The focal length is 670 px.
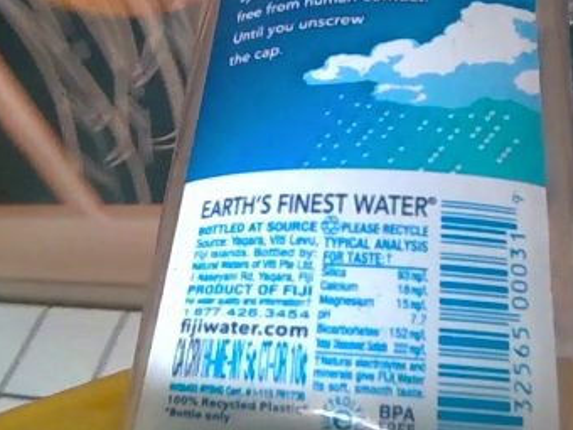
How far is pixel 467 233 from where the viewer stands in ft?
0.218

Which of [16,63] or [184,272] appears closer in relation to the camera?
[184,272]

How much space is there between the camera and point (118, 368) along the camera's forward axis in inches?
25.71

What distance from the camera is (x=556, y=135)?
0.071 meters

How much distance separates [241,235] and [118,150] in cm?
51.8

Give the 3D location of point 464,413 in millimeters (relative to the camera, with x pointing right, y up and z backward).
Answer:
(17, -18, -62)

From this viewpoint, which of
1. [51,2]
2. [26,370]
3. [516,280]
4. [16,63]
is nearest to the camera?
[516,280]

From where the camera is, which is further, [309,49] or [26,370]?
[26,370]

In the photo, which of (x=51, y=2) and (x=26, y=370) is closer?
(x=51, y=2)

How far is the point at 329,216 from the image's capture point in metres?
0.068

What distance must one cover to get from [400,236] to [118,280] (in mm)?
693

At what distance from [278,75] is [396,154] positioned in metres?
0.017

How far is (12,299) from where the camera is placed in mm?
765

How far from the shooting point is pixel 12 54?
0.510 metres

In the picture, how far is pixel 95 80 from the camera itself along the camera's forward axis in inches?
20.04

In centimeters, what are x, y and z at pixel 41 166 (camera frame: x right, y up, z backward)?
(-22.1, 4.5, -61.5)

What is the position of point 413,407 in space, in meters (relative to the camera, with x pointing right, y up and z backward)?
(0.012, -0.018, -0.063)

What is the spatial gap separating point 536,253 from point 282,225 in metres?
0.026

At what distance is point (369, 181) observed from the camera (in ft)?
0.225

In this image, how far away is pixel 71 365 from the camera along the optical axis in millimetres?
673

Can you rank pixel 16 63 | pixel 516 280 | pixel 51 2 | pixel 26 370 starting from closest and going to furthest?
pixel 516 280 → pixel 51 2 → pixel 16 63 → pixel 26 370

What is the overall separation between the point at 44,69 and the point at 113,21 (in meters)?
0.090

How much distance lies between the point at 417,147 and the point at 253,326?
0.025 meters
